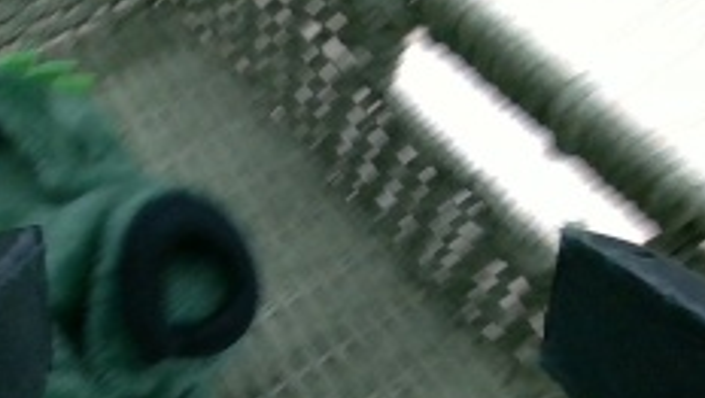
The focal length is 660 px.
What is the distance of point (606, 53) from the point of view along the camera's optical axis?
0.34 meters

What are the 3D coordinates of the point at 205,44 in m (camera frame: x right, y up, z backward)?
(-0.067, 0.070, -0.293)

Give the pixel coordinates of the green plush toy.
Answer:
(86, 360)

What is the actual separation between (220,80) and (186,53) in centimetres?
2.3

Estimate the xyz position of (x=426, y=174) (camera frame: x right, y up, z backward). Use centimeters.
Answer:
(2.2, 0.7, -21.2)

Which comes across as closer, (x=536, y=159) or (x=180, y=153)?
(x=180, y=153)

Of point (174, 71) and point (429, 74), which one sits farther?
point (429, 74)

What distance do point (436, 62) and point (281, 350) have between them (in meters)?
0.17

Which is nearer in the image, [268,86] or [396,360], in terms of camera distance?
[396,360]

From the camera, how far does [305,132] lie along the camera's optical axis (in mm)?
263

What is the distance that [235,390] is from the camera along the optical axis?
0.703 ft

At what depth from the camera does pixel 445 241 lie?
0.22m

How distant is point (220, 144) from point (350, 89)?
0.240 ft

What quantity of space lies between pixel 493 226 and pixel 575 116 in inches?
2.05

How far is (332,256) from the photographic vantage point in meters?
0.25

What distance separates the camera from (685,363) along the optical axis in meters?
0.08

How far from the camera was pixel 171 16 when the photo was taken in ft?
1.00

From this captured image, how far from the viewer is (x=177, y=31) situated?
0.983 feet
